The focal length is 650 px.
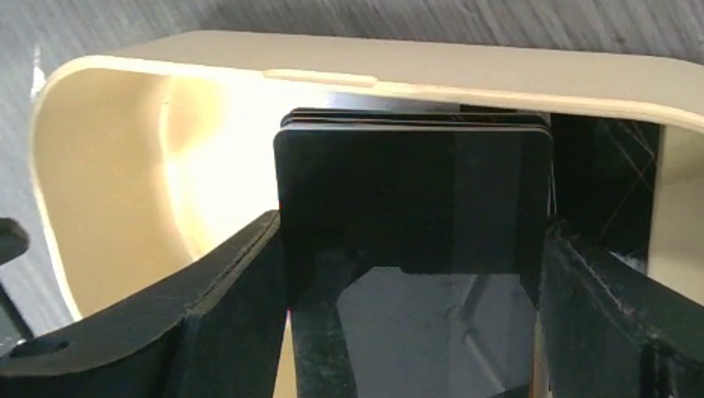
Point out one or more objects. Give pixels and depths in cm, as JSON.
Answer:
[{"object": "tan oval tray", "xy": [472, 65], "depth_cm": 12.4}]

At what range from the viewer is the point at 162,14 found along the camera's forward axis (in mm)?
195

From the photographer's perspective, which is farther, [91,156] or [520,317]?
[91,156]

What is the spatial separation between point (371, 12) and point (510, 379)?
92 millimetres

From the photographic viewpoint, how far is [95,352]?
75 millimetres

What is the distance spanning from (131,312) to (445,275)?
6.4 cm

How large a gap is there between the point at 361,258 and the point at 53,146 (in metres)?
0.097

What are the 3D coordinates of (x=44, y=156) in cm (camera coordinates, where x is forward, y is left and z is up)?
(18.2, 8.1, 1.2)

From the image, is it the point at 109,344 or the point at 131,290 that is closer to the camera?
the point at 109,344

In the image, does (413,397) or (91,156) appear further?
(91,156)

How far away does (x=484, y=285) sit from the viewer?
0.135m

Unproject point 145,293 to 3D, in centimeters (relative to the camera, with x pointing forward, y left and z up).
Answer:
(10.1, 3.0, -1.4)

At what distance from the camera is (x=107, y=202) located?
202 millimetres

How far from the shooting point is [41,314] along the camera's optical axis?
0.302 meters

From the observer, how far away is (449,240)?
0.430 ft

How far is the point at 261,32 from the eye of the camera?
178mm

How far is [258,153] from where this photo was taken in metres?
0.194

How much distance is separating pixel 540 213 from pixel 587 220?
2.1 centimetres
